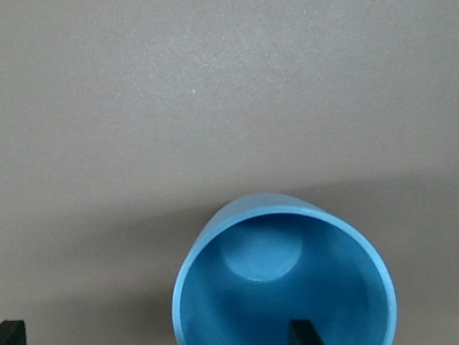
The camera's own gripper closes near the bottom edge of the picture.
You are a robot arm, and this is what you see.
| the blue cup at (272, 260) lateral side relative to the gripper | Right |
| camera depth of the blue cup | 0.25 meters |
